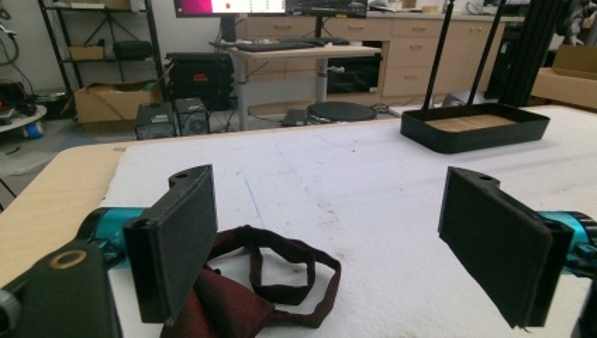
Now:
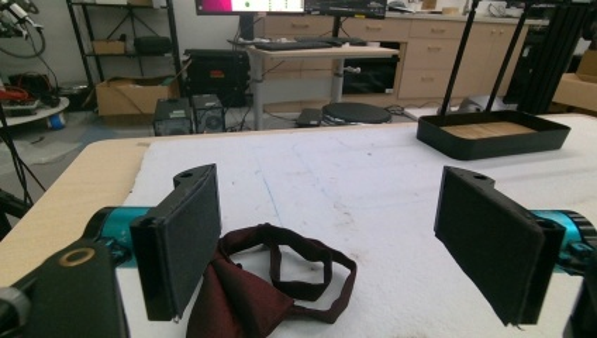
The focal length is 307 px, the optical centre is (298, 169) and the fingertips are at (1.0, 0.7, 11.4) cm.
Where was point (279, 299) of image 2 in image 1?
[258, 305]
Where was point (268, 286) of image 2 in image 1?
[247, 292]
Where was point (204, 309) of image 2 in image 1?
[178, 319]
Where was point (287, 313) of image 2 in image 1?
[268, 319]
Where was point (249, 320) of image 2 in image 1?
[226, 329]
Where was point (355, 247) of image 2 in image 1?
[340, 246]
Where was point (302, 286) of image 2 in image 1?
[283, 290]
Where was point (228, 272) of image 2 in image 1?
[205, 279]
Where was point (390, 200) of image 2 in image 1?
[375, 196]
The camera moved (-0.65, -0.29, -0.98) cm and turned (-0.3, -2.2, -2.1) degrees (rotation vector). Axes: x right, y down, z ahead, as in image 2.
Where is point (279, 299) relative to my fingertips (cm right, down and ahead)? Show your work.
Same point in image 1: (258, 305)
Lens distortion: small
Without the rotation = (258, 305) rotated by (0.3, 2.2, 2.1) degrees = (265, 301)
Shift in x = 265 - 279 = -14 px
Pixels from centre = 265 - 298 = -33 px
Depth = (focal length * move right - pixels from centre * move ahead) / shift = (307 * (-0.65) - (-33) * (-0.98)) / (-14) = (-199.55 - 32.34) / (-14) = -231.89 / (-14) = 16.6 cm
Right of the camera = (x - centre x) * depth / focal length = (279 - 298) * 16.6 / 307 = -1.0 cm
Down from the camera = (y - centre y) * depth / focal length = (299 - 169) * 16.6 / 307 = 7.0 cm
Offset = (right, down, depth) - fingertips = (-1.0, 7.0, 16.6) - (1.0, 0.7, 11.4) = (-2.0, 6.3, 5.2) cm
Between the fingers? no
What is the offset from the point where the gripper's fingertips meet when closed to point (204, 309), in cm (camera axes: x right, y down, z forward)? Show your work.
Same point in image 1: (178, 319)
Lens distortion: small
Without the rotation = (178, 319) rotated by (0.3, 2.2, 2.1) degrees = (186, 311)
Shift in x = 186 - 204 = -18 px
Pixels from centre = 186 - 298 = -112 px
Depth = (focal length * move right - pixels from centre * move ahead) / shift = (307 * (-0.65) - (-112) * (-0.98)) / (-18) = (-199.55 - 109.76) / (-18) = -309.31 / (-18) = 17.2 cm
Right of the camera = (x - centre x) * depth / focal length = (204 - 298) * 17.2 / 307 = -5.3 cm
Down from the camera = (y - centre y) * depth / focal length = (309 - 169) * 17.2 / 307 = 7.8 cm
Offset = (right, down, depth) - fingertips = (-5.3, 7.8, 17.2) - (1.0, 0.7, 11.4) = (-6.3, 7.1, 5.8) cm
Between the fingers? no
